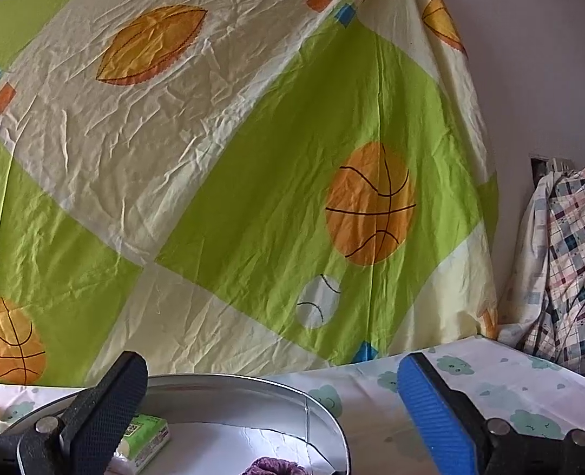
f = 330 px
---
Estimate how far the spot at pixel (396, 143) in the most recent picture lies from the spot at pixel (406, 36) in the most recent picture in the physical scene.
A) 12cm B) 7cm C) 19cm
C
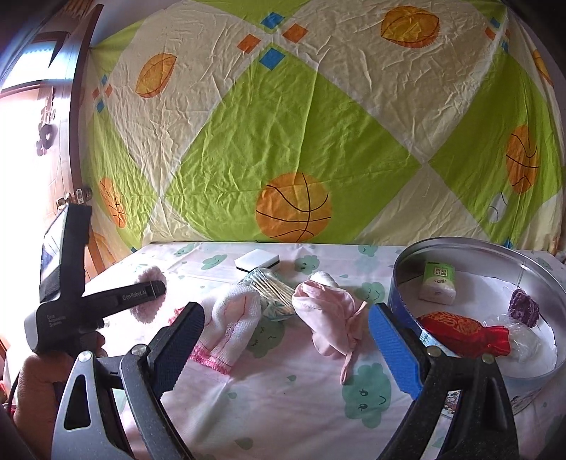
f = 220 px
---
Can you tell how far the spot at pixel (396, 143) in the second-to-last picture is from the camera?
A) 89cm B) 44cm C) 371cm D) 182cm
B
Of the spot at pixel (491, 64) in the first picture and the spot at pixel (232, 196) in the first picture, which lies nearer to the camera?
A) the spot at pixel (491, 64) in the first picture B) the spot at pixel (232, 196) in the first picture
B
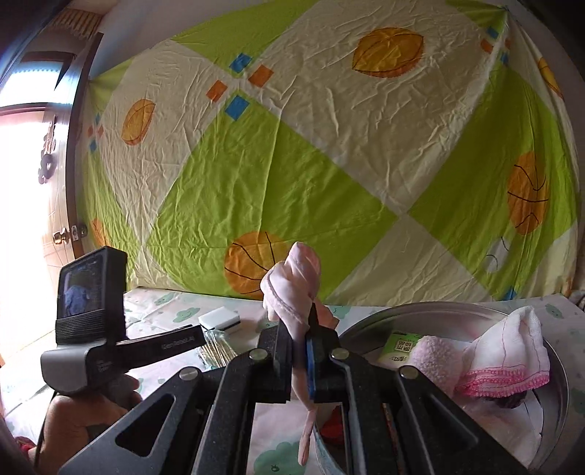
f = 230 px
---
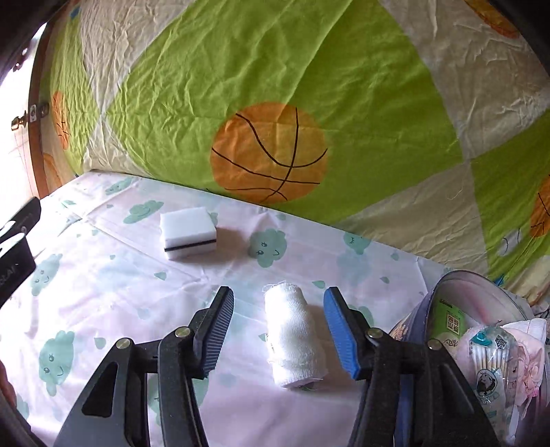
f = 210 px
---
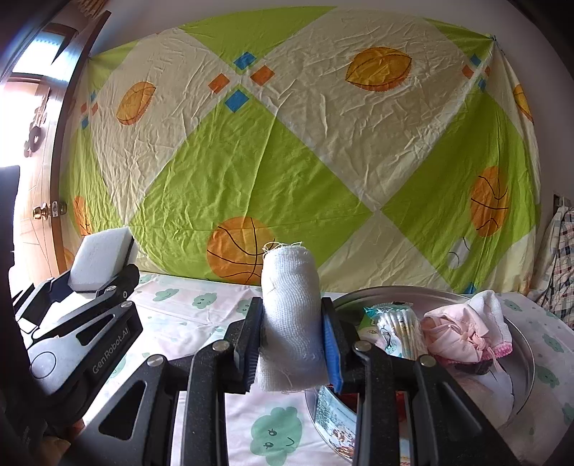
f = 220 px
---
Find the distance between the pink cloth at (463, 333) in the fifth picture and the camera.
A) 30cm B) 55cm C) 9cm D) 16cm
D
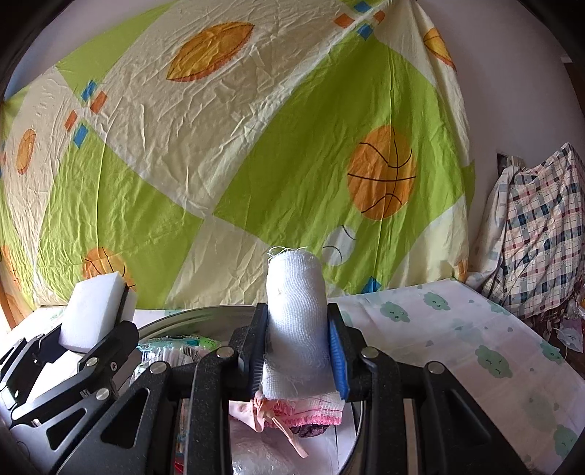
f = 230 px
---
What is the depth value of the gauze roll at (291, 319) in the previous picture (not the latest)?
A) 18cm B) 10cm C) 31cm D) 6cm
B
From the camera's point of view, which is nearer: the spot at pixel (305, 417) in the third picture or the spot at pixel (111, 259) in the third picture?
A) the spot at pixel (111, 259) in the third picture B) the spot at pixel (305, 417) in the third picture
A
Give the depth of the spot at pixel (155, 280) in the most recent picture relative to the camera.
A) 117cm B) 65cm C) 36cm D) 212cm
C
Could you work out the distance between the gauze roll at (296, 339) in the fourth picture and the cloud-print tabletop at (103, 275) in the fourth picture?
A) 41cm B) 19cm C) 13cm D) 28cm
B
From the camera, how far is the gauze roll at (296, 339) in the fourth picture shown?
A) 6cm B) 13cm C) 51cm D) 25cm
B
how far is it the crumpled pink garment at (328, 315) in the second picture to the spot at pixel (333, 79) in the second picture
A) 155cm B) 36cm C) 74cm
B
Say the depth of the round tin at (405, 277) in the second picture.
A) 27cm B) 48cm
A
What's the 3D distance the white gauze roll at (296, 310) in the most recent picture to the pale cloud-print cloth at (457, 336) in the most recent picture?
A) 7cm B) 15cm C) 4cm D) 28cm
D
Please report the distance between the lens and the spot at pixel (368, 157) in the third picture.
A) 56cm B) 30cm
B
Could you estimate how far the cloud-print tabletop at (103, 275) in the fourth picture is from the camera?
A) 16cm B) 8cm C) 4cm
A
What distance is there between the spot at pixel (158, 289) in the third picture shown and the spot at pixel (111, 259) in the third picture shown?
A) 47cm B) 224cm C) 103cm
A
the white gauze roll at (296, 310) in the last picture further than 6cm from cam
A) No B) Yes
B
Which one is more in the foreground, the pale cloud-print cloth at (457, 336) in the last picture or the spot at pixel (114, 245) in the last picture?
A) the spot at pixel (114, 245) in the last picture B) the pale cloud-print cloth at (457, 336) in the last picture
B
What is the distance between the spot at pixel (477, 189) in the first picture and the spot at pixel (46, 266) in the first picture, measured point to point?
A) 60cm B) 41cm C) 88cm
A
